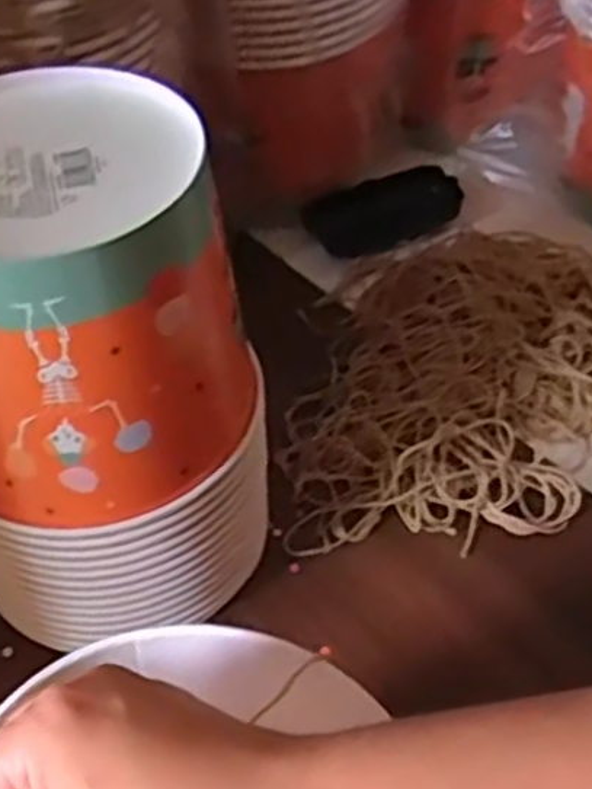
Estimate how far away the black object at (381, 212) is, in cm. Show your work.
Opposite edges: (310, 237), (460, 185)
Real size ≈ 11.5 cm
Apparent size = √((460 − 310)² + (237 − 185)²) = 159 px
Focal length ≈ 970 px
Depth = focal length × real size / apparent size = 970 × 11.5 / 159 = 70.2 cm
